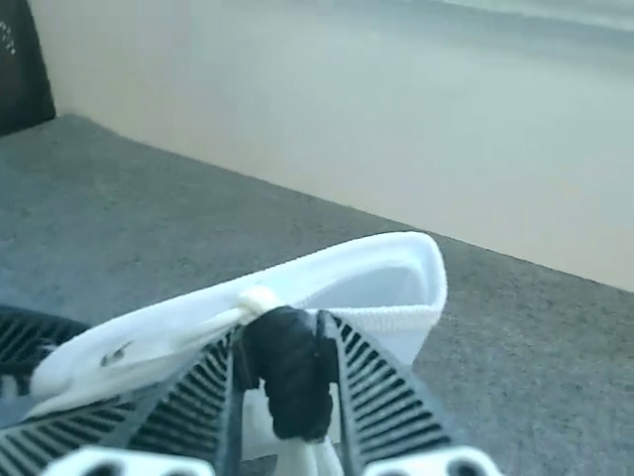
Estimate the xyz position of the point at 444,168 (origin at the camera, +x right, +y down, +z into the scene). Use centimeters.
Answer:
(12.8, -7.8, 49.5)

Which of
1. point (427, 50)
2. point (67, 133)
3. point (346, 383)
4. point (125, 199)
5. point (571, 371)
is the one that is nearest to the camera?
point (346, 383)

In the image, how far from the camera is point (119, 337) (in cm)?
12.7

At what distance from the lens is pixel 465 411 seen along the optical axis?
32.5 centimetres

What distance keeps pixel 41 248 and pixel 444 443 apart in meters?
0.473

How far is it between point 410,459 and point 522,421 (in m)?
0.292

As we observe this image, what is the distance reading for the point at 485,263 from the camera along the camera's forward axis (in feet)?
1.566

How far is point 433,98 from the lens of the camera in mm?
460

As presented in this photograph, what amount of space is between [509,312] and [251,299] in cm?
35.2

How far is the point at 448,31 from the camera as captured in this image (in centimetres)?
42.5

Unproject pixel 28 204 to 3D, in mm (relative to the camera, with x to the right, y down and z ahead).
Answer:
(-334, -37, 498)

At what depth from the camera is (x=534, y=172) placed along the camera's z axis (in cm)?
47.1

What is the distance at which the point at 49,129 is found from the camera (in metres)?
0.648

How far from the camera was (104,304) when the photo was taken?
15.11 inches

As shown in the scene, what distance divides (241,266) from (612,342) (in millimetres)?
346

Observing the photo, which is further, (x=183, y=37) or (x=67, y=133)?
(x=67, y=133)

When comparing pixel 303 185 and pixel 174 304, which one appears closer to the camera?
pixel 174 304

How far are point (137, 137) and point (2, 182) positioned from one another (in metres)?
0.171

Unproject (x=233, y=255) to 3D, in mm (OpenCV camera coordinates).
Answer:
(-97, 17, 452)

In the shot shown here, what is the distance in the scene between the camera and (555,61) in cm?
42.0

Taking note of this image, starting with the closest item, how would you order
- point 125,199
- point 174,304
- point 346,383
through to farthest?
point 346,383
point 174,304
point 125,199

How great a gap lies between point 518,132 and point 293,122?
241mm
